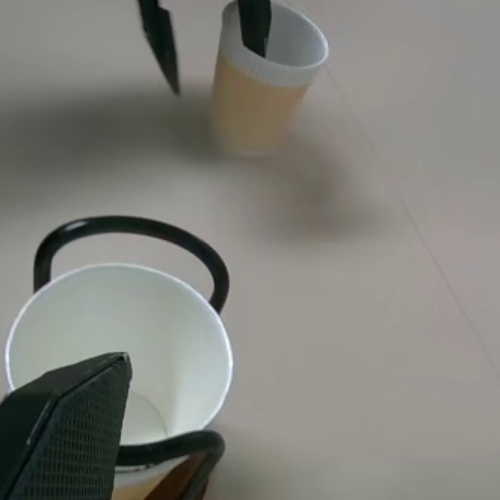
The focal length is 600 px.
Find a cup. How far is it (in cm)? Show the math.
Location: (259, 92)
Endpoints: (259, 153), (279, 5)
Size in pixels = sqrt((279 - 259)^2 + (153 - 5)^2) = 149 px
Physical size ≈ 9.5 cm
Distance = focal length * physical size / size in pixels = 600 * 9.5 / 149 = 38.3 cm
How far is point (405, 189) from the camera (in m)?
0.462
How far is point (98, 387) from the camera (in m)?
0.089
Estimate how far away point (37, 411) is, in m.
0.074
